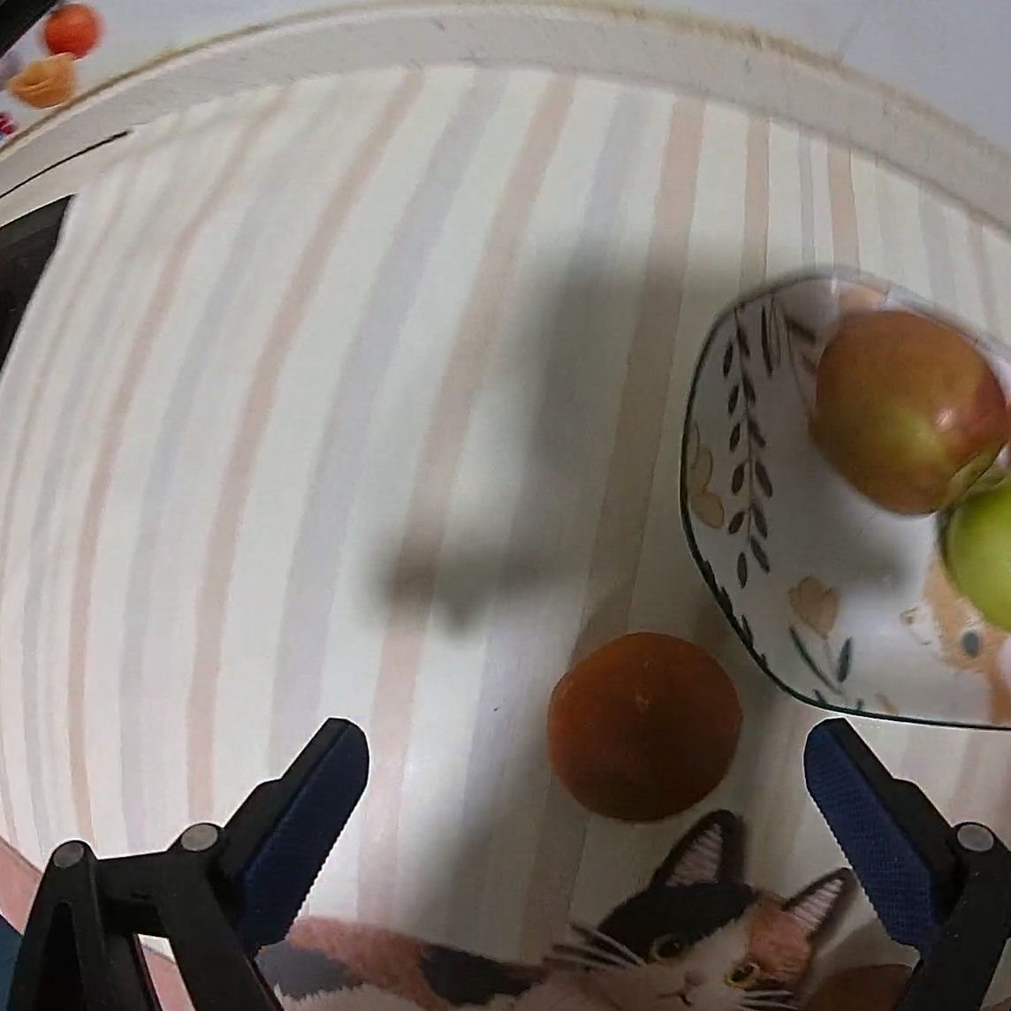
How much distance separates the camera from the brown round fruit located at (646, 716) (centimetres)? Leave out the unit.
12.4
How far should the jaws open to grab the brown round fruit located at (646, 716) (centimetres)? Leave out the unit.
5.1
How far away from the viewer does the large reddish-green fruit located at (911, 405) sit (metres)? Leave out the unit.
0.120
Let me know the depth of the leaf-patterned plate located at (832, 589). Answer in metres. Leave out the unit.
0.171
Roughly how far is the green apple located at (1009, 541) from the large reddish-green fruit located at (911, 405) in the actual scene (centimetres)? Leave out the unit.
6.4
